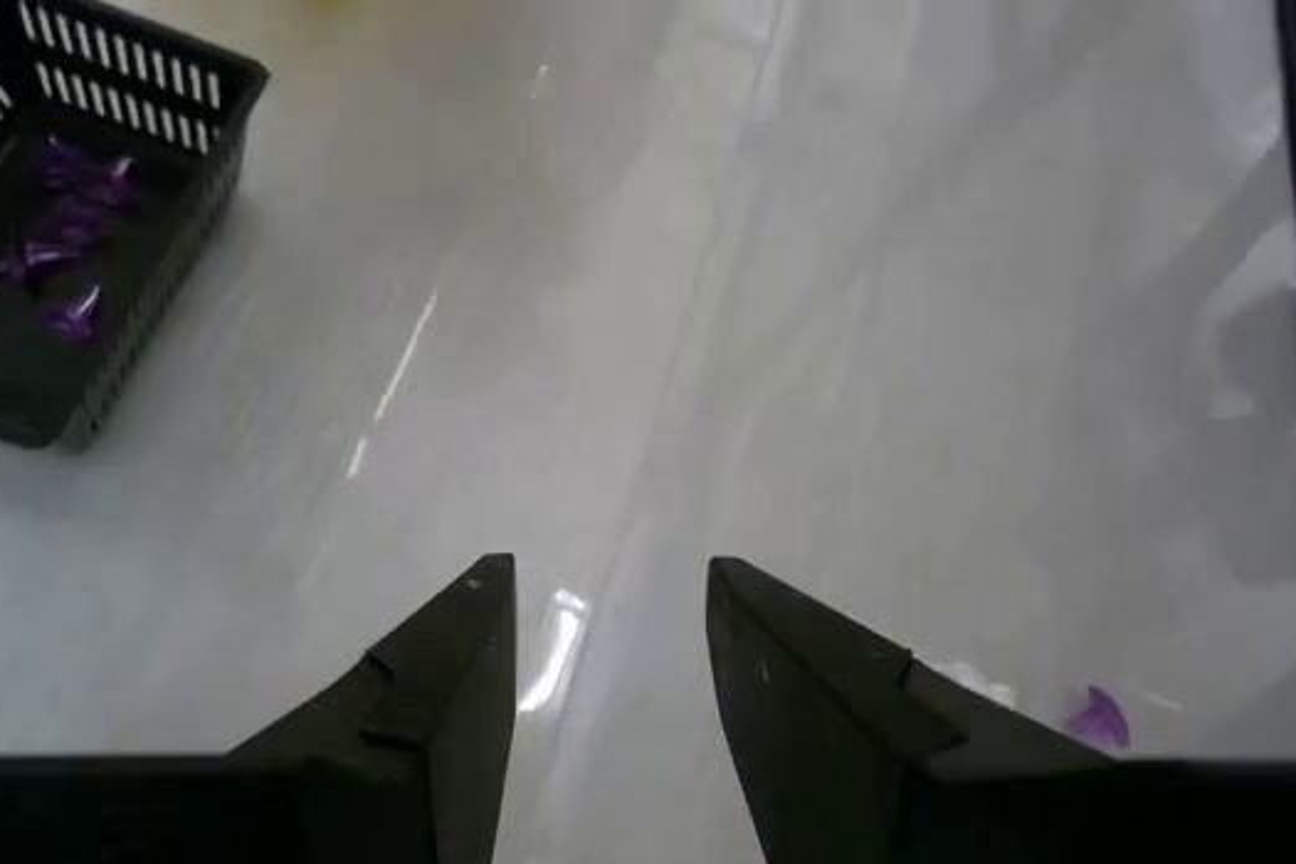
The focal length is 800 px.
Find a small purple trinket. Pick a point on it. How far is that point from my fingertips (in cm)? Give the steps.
Where the fingertips would meet: at (616, 592), depth ≈ 11.0 cm
Small purple trinket: at (1097, 724), depth ≈ 31.4 cm
Ahead = object depth − fingertip depth = 31.4 − 11.0 = 20.4 cm
Right of the fingertips ≈ 21.0 cm
Down from the fingertips ≈ 8.9 cm
Straight-line distance = √(ahead² + right² + down²) = √(20.4² + 21.0² + 8.9²) = 30.6 cm
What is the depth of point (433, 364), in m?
0.31
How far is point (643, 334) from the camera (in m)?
0.34
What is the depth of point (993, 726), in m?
0.06
